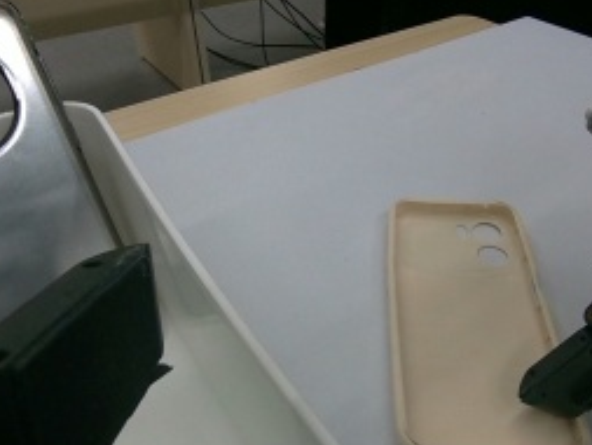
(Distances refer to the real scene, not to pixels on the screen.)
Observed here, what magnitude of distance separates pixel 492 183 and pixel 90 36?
2400 millimetres

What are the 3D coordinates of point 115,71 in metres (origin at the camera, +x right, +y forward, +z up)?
(-0.698, 2.082, 0.592)

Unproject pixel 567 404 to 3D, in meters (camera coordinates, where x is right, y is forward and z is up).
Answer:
(0.111, 0.195, -0.074)

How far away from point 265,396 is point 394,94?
36.6 centimetres

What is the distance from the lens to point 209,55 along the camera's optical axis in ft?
6.851

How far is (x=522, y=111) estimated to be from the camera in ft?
1.405

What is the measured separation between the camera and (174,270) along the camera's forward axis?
0.192 m

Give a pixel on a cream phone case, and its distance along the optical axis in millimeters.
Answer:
(471,322), 257 millimeters

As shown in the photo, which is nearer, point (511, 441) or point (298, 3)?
point (511, 441)

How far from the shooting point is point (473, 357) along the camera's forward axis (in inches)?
9.46

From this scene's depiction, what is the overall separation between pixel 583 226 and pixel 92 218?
287mm

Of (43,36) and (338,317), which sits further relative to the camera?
(43,36)

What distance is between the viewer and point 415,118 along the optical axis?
42.3 cm

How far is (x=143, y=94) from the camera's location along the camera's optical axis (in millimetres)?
1915

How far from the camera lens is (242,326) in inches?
5.61

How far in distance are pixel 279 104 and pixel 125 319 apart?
1.257ft

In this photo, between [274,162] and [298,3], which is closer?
[274,162]

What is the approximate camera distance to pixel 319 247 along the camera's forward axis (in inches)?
12.05
